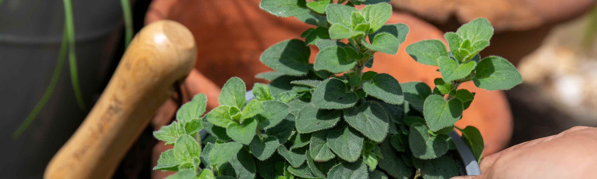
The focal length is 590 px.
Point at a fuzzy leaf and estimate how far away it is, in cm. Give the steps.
Position in the image: (496, 74)
Edge pixels: (476, 72), (521, 77)
Apparent size = √((521 - 476)² + (77 - 72)²) = 45 px
Actual size ≈ 2.2 cm
Depth = focal length × actual size / apparent size = 590 × 2.2 / 45 = 28.8 cm
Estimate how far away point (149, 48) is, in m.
0.36
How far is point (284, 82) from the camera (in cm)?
34.7
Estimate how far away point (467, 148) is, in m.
0.33
